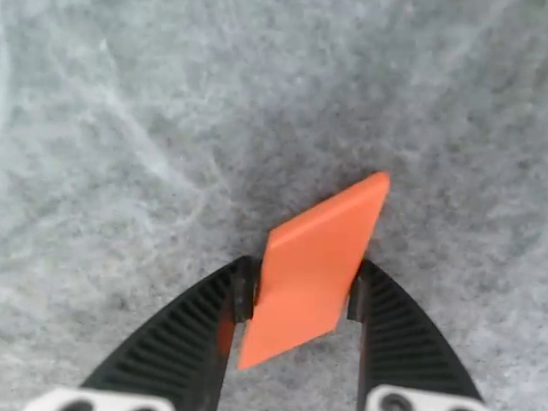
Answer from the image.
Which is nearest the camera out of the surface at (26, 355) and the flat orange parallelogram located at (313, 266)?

The flat orange parallelogram located at (313, 266)

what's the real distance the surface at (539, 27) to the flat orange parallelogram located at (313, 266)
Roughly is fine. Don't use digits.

Eight centimetres

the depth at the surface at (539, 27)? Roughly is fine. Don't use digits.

Nine centimetres

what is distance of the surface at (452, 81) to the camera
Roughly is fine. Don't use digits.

Ten centimetres

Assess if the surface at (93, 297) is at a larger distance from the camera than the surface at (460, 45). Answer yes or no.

Yes

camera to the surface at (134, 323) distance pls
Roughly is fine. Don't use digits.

Thirteen centimetres

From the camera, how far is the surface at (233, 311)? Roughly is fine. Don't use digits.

Eleven centimetres

